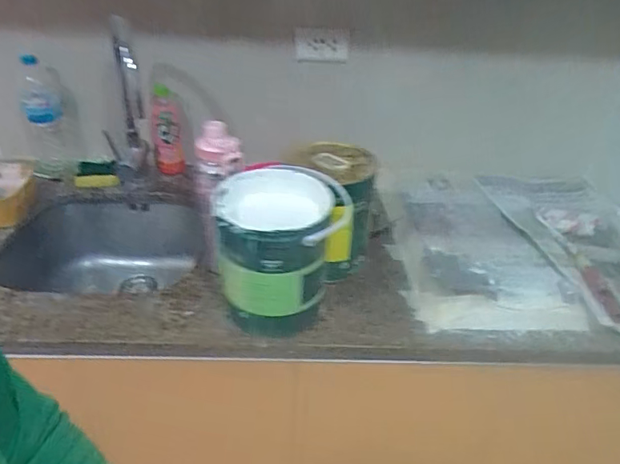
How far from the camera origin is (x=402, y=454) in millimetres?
1159

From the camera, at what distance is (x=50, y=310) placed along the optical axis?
74.5 cm

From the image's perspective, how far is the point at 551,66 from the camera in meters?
1.04

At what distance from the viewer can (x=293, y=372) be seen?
3.815 feet

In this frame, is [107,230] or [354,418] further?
[354,418]

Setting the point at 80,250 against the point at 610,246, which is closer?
the point at 610,246

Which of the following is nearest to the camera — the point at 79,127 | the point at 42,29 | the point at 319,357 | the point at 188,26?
the point at 319,357

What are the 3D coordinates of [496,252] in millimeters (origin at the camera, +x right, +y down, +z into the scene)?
(348, 38, 903)

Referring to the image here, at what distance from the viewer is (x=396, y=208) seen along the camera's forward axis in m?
1.01

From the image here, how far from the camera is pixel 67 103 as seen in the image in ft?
3.30

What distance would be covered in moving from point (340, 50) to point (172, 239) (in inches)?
21.33

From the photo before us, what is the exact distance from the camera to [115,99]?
96.0 centimetres

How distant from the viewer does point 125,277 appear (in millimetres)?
1109

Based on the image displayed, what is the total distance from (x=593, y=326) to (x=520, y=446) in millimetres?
443

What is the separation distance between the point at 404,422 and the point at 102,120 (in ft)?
3.12

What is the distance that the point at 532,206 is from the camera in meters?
1.02

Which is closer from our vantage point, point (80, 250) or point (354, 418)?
point (80, 250)

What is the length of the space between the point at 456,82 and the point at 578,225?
1.292ft

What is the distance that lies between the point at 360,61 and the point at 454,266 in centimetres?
44.9

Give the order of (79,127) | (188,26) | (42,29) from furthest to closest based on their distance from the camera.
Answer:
(188,26) → (79,127) → (42,29)

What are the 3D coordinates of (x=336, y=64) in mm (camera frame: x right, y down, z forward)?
(53, -340, 980)

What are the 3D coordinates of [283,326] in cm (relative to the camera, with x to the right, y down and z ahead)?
(-4.1, 14.6, 74.3)

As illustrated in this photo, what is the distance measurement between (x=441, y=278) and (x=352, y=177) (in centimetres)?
23.4
